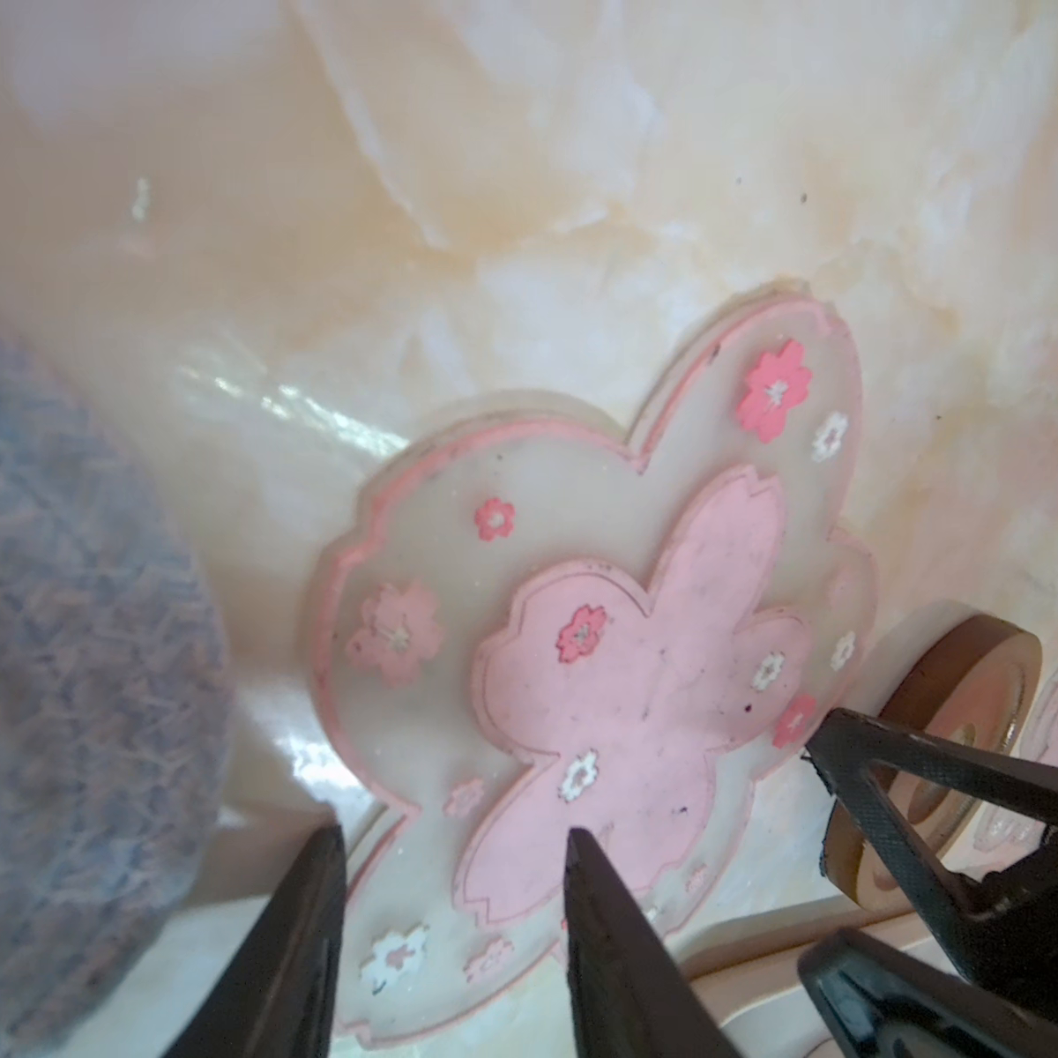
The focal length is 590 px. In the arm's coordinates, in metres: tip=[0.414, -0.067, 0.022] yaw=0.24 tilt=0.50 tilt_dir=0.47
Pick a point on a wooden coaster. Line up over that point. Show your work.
Wooden coaster: pixel (963, 696)
Spot straight below the gripper: (422, 810)
Gap right in the image ≈ 0.188 m
Gap up in the image ≈ -0.036 m (measured parallel to the ground, though from here the point appears above the landing spot)
Image right, in the arm's axes = (cos(yaw), sin(yaw)) = (cos(0.24), sin(0.24)) = (0.971, 0.238)
Image up, in the arm's axes = (-sin(yaw), cos(yaw)) = (-0.238, 0.971)
Move = gap right · image right + gap up · image up = 0.188 · (0.971, 0.238) + (-0.036) · (-0.238, 0.971) = (0.191, 0.010) m
New position = tip + move = (0.414, -0.067) + (0.191, 0.010) = (0.605, -0.057) m
Distance to move = √(0.191² + 0.010²) = 0.191 m
Already lined up (within 0.02 m)? 0.191 ≥ 0.02, so no
